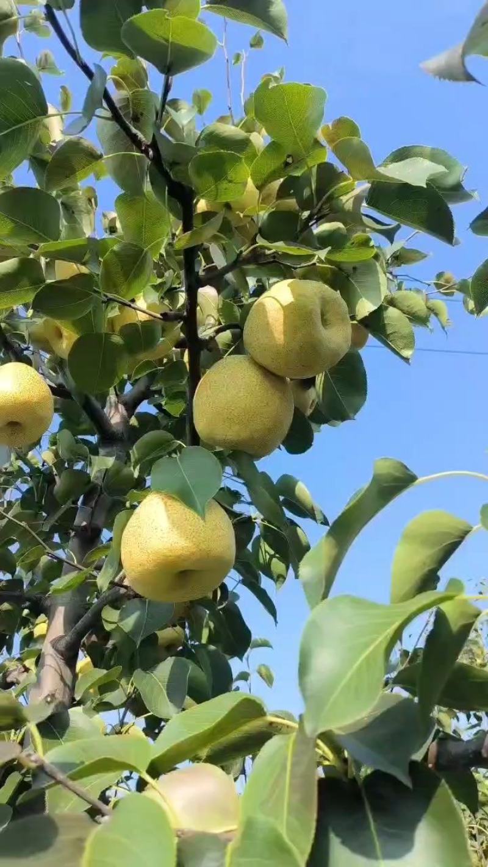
Side to side, the width of the yellow pear seen at [177, 549] is about 8.3cm.
distance from the yellow pear seen at [177, 549] to the green leaf seen at [356, 659] is roughly 35.3cm
